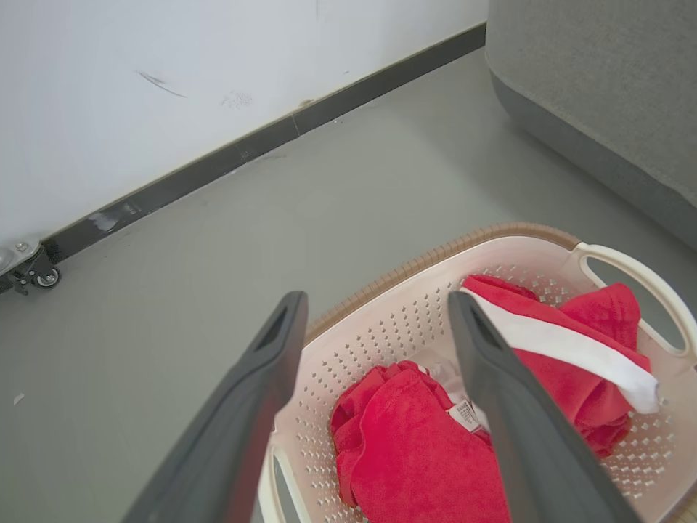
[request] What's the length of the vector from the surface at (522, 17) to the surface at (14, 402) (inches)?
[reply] 32.9 in.
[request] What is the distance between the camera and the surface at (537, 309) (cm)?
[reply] 26.5 cm.
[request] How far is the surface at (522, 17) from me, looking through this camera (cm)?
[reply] 38.8 cm.
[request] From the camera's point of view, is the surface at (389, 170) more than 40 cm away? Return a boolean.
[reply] True
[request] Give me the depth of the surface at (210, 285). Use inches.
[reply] 21.6 in.
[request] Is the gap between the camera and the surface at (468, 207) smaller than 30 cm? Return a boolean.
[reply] False
